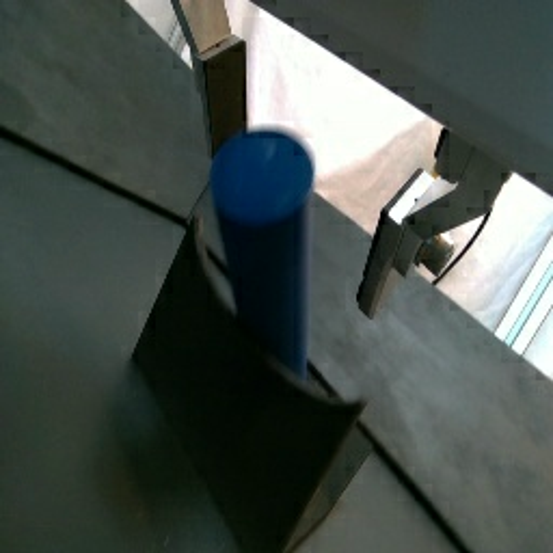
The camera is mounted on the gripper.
- excess range of point (370,368) relative to point (61,299): 0.182 metres
- est. distance point (238,147) to point (297,385): 0.079 metres
- depth at point (186,279): 0.189 metres
